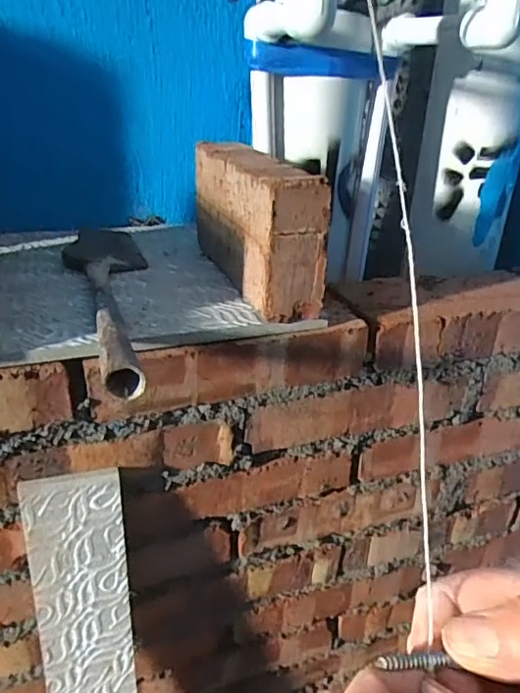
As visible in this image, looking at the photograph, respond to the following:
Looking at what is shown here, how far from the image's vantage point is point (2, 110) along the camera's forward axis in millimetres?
572

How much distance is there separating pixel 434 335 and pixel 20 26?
1.542 feet

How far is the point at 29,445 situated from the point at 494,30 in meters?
0.465

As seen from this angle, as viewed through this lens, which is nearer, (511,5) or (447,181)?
(511,5)

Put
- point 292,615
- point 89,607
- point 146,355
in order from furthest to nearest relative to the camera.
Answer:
point 292,615
point 89,607
point 146,355

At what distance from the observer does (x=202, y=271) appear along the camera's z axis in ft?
1.682

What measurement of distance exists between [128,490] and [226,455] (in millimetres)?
81

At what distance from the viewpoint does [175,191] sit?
0.636 m

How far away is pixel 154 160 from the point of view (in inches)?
24.27

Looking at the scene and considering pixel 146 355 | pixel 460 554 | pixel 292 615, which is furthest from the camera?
pixel 460 554

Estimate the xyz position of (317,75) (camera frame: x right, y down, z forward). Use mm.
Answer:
(51, -241, 494)

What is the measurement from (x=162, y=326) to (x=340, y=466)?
21.4cm

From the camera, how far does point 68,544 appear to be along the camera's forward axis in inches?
16.23

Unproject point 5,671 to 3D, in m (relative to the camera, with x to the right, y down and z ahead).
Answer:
(-0.214, 0.273, 0.467)

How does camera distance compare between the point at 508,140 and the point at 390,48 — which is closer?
the point at 390,48

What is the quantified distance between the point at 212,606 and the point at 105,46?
0.557 meters

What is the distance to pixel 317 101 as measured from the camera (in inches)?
21.15

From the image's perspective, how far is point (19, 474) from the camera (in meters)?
0.393

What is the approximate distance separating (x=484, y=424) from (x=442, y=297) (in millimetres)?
140

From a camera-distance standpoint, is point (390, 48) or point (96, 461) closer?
point (96, 461)

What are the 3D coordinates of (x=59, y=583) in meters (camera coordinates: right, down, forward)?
(-0.151, 0.179, 0.420)

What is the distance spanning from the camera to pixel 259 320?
1.384 feet

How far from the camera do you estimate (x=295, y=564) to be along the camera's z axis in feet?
1.779
